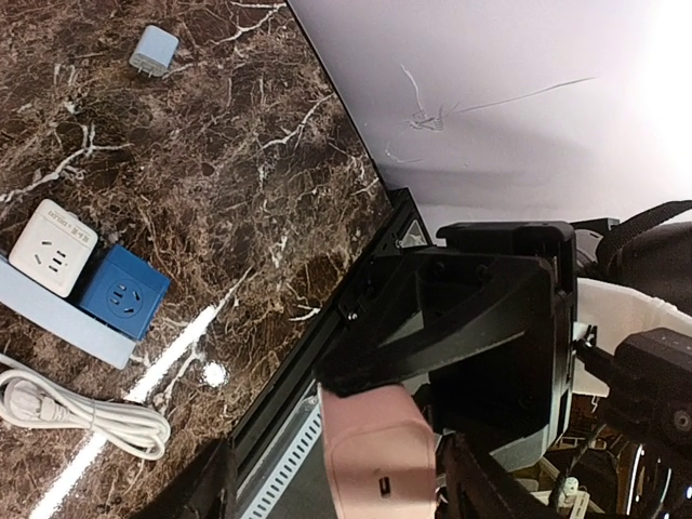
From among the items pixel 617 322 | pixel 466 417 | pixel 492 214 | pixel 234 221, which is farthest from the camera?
pixel 492 214

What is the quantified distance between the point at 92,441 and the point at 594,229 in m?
0.448

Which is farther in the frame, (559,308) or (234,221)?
(234,221)

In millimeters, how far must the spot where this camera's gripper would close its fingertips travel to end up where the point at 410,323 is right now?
57

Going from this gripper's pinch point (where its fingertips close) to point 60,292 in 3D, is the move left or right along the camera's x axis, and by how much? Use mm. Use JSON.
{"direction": "left", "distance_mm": 209}

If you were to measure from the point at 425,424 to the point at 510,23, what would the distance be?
0.569 m

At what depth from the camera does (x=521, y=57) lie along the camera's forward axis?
453 millimetres

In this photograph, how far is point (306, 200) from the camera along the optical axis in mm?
507

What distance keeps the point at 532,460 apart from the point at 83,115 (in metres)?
0.423

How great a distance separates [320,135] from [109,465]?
0.507m

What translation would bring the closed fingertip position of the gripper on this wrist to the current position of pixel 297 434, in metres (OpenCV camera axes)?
(-0.054, 0.177, 0.366)

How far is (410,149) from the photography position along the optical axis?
660 mm

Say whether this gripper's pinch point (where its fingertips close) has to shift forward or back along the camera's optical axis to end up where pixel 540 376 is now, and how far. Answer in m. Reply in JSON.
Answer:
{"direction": "forward", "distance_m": 0.029}

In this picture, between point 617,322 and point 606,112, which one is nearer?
point 617,322

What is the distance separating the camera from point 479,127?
0.568 meters

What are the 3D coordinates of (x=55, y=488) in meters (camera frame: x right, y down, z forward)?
(-0.259, 0.209, 0.228)

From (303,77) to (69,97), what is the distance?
0.345 metres

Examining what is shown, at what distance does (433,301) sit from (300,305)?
0.358 metres

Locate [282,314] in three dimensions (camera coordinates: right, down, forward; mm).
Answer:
(-68, 67, 462)

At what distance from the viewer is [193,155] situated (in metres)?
0.377

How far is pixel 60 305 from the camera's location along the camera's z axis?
0.739 feet

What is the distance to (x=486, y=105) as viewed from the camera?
536mm

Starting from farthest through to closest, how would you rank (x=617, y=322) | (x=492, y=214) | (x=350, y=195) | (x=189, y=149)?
(x=492, y=214) > (x=350, y=195) > (x=189, y=149) > (x=617, y=322)

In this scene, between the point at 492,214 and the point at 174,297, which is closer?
the point at 174,297

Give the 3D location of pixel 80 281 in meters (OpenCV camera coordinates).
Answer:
(-0.211, 0.017, 0.256)

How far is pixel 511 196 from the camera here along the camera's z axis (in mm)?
631

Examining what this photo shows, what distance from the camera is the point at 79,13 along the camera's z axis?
26.3cm
